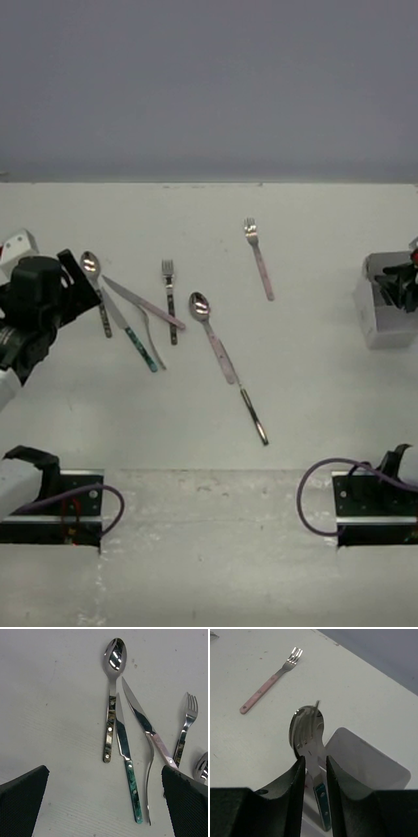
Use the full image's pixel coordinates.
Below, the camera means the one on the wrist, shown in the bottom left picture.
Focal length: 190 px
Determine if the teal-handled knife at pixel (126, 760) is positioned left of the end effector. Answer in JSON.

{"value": false}

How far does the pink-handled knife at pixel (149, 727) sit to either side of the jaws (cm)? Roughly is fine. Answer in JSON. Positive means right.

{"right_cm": 8}

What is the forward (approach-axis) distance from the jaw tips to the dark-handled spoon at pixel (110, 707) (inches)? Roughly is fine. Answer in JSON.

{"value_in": 7}

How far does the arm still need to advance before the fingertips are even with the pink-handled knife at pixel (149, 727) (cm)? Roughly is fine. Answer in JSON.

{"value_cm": 18}

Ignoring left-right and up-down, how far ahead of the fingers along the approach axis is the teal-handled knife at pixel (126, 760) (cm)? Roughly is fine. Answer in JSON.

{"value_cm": 13}

